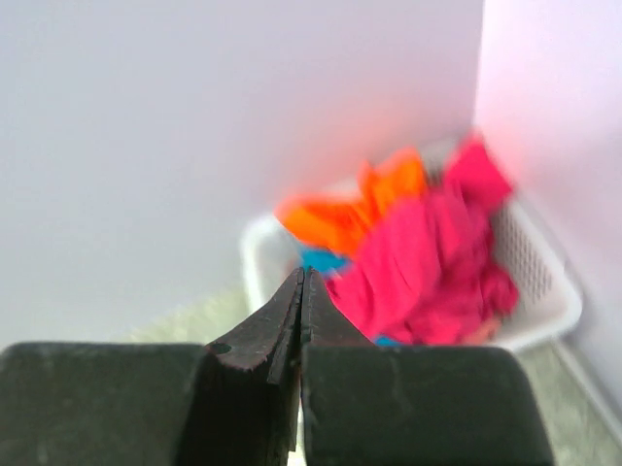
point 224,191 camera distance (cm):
45.3
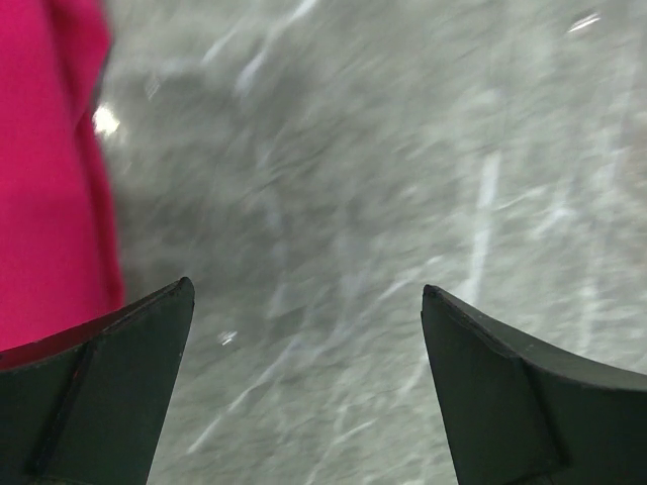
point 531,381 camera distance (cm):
7.1
